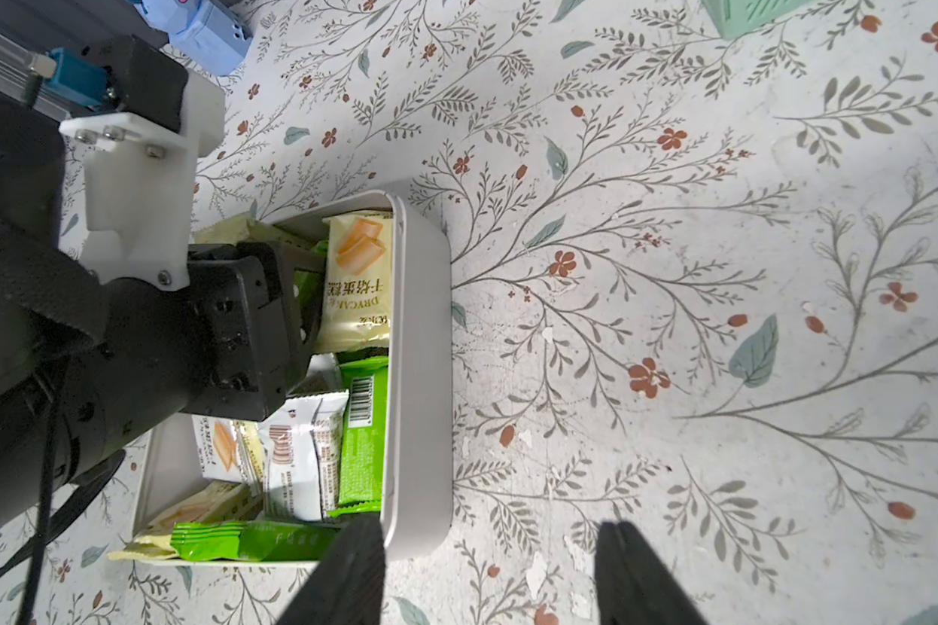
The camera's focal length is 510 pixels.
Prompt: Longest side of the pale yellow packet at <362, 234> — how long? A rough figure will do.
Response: 0.08 m

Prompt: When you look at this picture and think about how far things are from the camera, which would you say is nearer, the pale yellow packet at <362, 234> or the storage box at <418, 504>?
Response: The storage box

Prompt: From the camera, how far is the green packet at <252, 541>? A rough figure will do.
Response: 0.24 m

